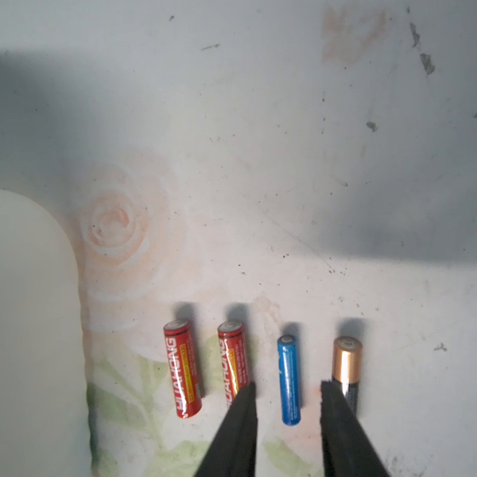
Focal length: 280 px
Should the hand be moved left or right to match up with the copper-topped battery located at x=346, y=373?

Relative to the end effector, the copper-topped battery located at x=346, y=373 falls on the right.

Is the gripper lined up with the blue battery located at x=287, y=345 to within 3.6 centimeters? (Y/N)

Y

